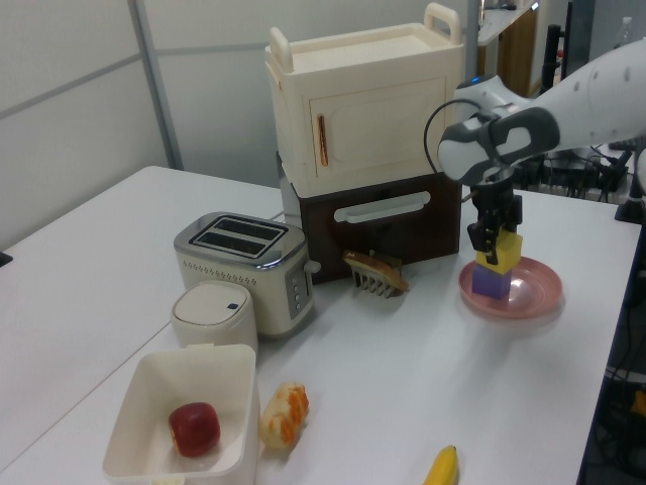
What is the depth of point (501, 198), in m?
1.11
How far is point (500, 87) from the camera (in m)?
1.01
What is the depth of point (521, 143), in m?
0.83
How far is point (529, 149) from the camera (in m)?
0.82
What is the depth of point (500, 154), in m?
0.87
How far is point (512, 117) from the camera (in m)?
0.83
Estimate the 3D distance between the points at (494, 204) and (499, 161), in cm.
24.5
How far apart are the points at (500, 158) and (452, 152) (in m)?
0.10
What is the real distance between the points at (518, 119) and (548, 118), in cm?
4.4
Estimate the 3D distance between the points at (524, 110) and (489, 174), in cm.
17.2
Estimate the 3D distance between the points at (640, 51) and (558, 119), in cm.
12.9
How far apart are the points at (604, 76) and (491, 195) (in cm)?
41.3
